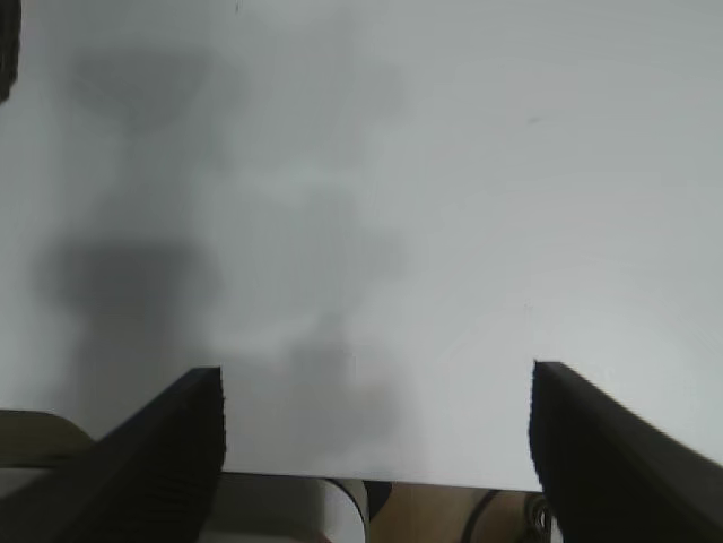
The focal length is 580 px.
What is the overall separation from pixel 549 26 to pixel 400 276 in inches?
6.16

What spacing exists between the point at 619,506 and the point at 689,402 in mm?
220

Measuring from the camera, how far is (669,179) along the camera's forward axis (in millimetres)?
292

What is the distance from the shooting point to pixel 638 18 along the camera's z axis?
12.18 inches

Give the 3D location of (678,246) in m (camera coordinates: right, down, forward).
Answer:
(0.153, -0.006, 0.286)

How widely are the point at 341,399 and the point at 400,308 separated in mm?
52

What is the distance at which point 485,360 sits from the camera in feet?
0.92

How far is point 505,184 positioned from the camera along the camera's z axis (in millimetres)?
295

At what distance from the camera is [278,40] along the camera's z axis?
315mm

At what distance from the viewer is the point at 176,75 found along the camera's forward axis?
313 mm

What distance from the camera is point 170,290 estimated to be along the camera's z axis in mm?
293

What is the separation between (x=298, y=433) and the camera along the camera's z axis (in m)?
0.28

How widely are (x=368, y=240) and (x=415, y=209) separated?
0.03 meters

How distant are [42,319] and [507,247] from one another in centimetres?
23.5

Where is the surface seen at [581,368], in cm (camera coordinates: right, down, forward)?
(10.2, 5.2, 27.7)

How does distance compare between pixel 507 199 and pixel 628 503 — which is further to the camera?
pixel 507 199

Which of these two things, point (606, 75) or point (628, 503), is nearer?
point (628, 503)

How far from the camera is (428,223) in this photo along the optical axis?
0.29 m

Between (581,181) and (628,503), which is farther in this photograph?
(581,181)

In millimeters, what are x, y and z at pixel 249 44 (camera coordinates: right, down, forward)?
(-63, -116, 315)

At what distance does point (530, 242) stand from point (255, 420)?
16.0cm
